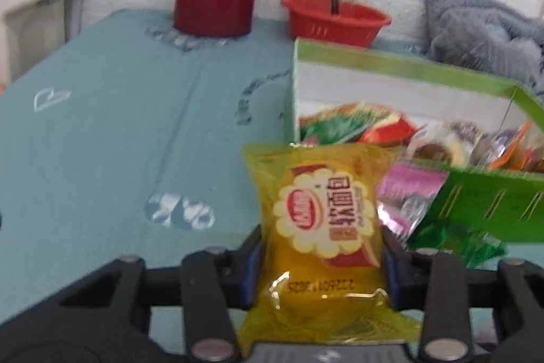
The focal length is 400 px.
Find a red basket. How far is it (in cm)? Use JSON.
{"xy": [334, 19], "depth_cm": 56.3}
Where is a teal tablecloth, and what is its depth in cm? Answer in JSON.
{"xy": [79, 145], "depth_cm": 28.9}
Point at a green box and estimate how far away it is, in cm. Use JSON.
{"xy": [522, 215], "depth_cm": 27.5}
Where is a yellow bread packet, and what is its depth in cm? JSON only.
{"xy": [324, 225], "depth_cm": 13.2}
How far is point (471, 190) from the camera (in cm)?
25.5
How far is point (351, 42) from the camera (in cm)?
60.4
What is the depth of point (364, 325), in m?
0.121
